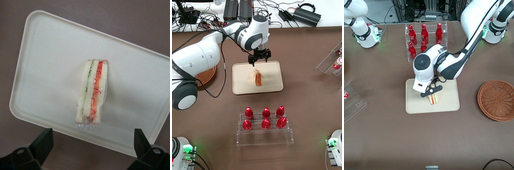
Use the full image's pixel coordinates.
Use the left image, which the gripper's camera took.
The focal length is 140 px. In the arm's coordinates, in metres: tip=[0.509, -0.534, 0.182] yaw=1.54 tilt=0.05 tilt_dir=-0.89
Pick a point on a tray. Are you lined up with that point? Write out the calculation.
Tray: at (139, 88)
Spot straight below the gripper: (100, 101)
Offset right in the image: about 0.090 m
Offset up in the image: about 0.012 m
Image right, in the arm's axes = (cos(yaw), sin(yaw)) = (cos(1.54), sin(1.54)) = (0.031, 1.000)
Image up, in the arm's axes = (-sin(yaw), cos(yaw)) = (-1.000, 0.031)
Move = offset right * image right + offset up * image up = 0.090 * (0.031, 1.000) + 0.012 * (-1.000, 0.031) = (-0.009, 0.090) m
Target = tip + move = (0.509, -0.534) + (-0.009, 0.090) = (0.500, -0.444) m
Distance to move = sqrt((-0.009)^2 + 0.090^2) = 0.090 m
Lined up (within 0.02 m)? 0.090 >= 0.02, so no
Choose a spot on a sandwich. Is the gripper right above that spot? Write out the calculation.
Sandwich: at (92, 93)
Spot straight below the gripper: (100, 101)
Offset right in the image: about -0.016 m
Offset up in the image: about 0.015 m
Image right, in the arm's axes = (cos(yaw), sin(yaw)) = (cos(1.54), sin(1.54)) = (0.031, 1.000)
Image up, in the arm's axes = (-sin(yaw), cos(yaw)) = (-1.000, 0.031)
Move = offset right * image right + offset up * image up = -0.016 * (0.031, 1.000) + 0.015 * (-1.000, 0.031) = (-0.015, -0.016) m
Target = tip + move = (0.509, -0.534) + (-0.015, -0.016) = (0.494, -0.550) m
Distance to move = sqrt((-0.015)^2 + (-0.016)^2) = 0.022 m
Lined up (within 0.02 m)? 0.022 >= 0.02, so no
